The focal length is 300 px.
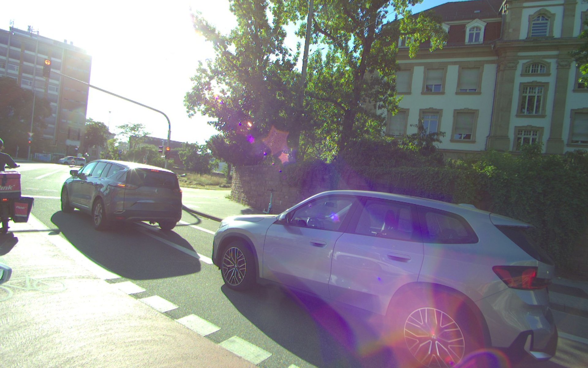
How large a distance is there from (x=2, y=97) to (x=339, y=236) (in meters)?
107

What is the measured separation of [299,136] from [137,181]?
9.04 m

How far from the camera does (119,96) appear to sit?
17.4m

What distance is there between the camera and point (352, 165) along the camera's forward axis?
1178cm

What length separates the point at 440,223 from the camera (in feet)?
13.5

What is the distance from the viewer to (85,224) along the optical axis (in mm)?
7782

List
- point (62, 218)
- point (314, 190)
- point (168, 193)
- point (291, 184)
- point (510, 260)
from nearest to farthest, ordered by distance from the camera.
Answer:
point (510, 260) → point (168, 193) → point (62, 218) → point (314, 190) → point (291, 184)

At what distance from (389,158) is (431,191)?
7.92 feet

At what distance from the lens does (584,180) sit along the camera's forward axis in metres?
7.47

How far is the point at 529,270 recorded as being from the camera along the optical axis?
2.63 metres

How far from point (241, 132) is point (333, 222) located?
15.0 m

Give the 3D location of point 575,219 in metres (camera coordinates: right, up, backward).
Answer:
(6.83, -0.64, -7.37)

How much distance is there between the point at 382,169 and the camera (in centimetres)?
1072

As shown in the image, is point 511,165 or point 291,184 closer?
point 511,165

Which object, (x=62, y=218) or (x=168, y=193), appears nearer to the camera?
(x=168, y=193)

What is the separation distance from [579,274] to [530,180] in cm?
249

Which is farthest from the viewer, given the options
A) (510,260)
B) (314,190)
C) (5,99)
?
(5,99)

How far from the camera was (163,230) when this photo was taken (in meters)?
8.34

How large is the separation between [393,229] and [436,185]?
5590mm

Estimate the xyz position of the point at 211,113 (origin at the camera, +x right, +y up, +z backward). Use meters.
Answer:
(-5.27, 4.79, -19.06)

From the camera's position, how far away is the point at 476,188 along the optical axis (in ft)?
28.6

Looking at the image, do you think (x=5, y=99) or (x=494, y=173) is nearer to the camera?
(x=494, y=173)

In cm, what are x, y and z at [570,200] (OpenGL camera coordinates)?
(679, -19, -746)
